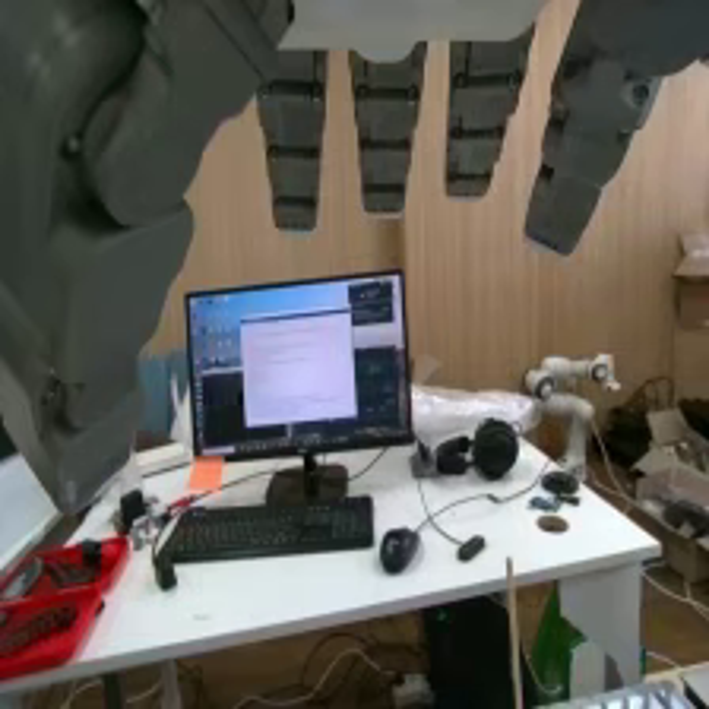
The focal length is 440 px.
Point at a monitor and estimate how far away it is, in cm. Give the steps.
Position in the image: (299, 368)
Opposite edges: (191, 394), (409, 381)
Size in the image = √((409 - 191)² + (394 - 381)²) = 218 px
True size ≈ 53.4 cm
Depth = focal length · true size / size in the image = 440 · 53.4 / 218 = 107.8 cm
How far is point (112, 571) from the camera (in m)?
0.823
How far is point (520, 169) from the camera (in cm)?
262.4
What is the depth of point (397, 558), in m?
0.779
